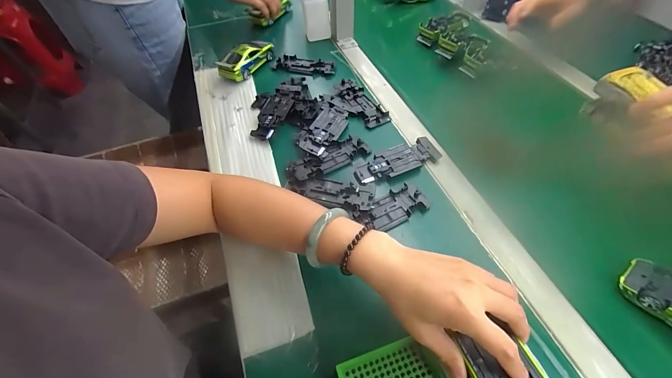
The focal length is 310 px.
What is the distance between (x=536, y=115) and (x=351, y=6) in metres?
0.623

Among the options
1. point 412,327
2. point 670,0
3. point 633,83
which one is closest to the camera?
point 412,327

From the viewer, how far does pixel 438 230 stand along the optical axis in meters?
0.407

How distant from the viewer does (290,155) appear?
18.32 inches

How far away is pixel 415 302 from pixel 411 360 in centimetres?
8.1

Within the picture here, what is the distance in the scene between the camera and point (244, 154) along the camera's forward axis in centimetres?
48.6

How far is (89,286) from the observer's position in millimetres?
218

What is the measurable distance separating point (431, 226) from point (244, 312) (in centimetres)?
25.3

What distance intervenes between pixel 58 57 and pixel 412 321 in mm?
2425

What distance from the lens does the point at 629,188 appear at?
48.4 centimetres

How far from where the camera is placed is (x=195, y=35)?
888 mm

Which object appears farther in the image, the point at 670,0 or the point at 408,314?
the point at 670,0

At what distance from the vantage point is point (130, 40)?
2.191ft

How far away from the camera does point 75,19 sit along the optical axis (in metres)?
0.629

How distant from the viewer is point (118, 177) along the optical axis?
0.861 ft

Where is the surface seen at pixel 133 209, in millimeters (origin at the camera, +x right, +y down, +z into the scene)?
(-174, 17, 263)

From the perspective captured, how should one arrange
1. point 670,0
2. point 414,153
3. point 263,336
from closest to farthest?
point 263,336
point 414,153
point 670,0

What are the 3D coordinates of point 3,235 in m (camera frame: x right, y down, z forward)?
(-0.197, 0.028, 0.182)

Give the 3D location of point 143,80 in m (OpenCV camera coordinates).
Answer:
(-0.463, -0.260, 0.739)

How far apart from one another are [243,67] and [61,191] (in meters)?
0.430

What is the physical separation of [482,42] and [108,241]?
69.7 cm

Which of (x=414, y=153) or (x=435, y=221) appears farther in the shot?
(x=414, y=153)

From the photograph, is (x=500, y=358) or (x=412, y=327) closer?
(x=500, y=358)
